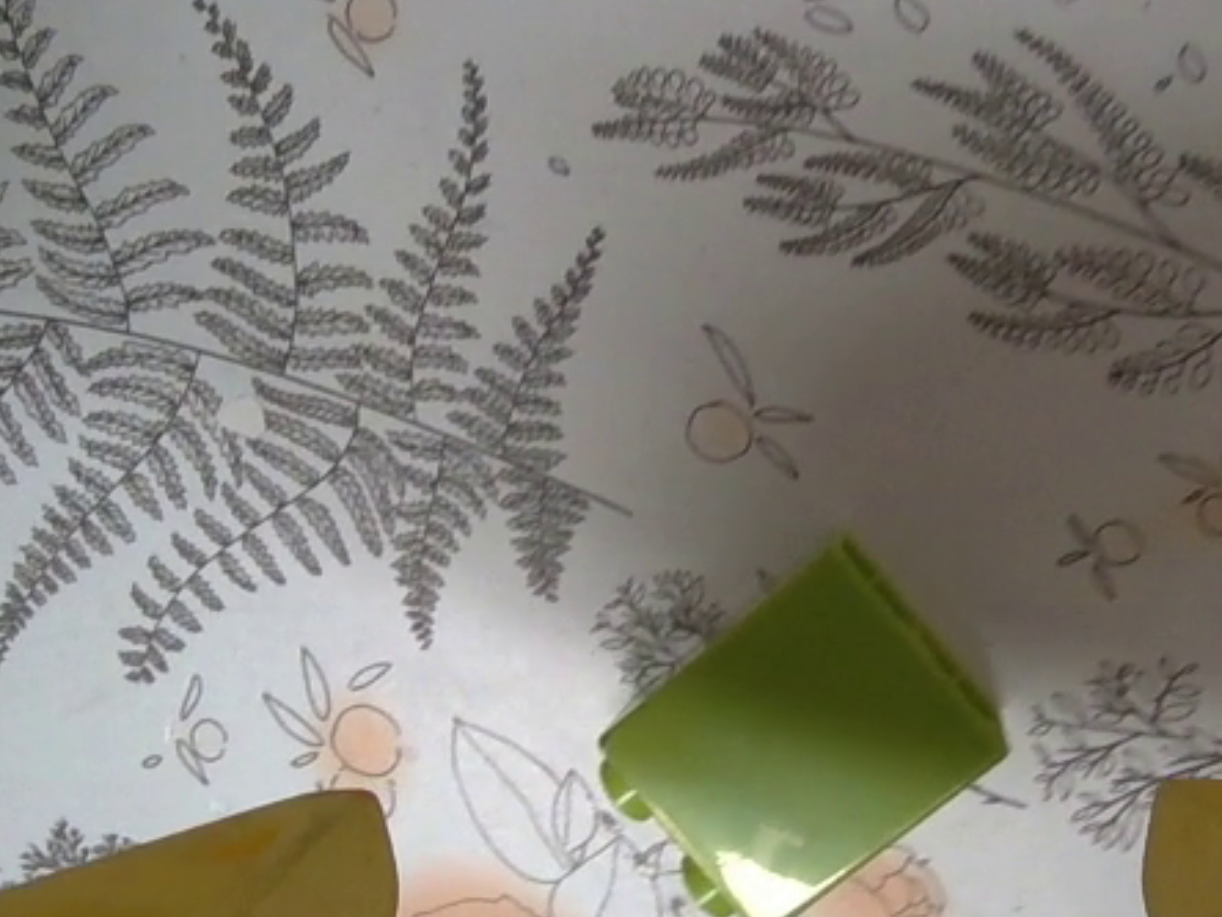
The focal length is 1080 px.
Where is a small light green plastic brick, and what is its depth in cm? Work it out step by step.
Position in the image: (818, 731)
Opposite edges: (682, 845), (935, 636)
Apparent span = sqrt((935 - 682)^2 + (845 - 636)^2) = 328 px
Actual span ≈ 3.9 cm
Distance from the camera = focal length * actual span / apparent span = 1080 * 3.9 / 328 = 12.8 cm
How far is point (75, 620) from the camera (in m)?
0.156
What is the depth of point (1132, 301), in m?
0.132
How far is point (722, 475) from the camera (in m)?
0.141
